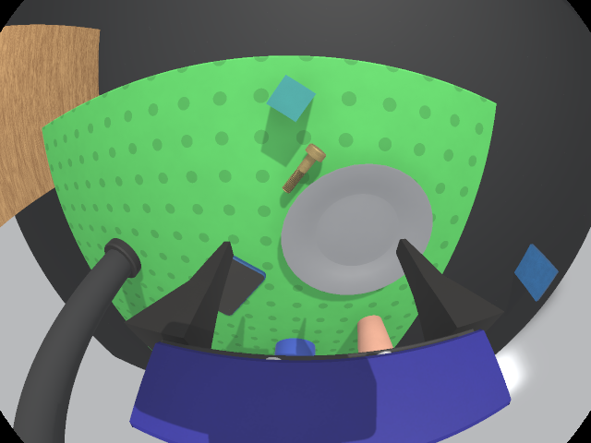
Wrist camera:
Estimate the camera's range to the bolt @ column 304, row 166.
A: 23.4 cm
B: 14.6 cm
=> A
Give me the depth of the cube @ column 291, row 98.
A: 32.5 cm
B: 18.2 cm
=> B
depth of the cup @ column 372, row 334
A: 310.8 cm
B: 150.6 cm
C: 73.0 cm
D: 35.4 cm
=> D
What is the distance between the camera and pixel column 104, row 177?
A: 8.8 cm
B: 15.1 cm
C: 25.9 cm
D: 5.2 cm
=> C
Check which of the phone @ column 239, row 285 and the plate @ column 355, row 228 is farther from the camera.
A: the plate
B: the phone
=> B
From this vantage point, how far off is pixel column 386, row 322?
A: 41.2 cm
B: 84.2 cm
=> A
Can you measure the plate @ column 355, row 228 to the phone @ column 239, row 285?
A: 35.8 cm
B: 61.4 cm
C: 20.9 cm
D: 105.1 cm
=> C
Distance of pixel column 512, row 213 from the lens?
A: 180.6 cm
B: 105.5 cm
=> B
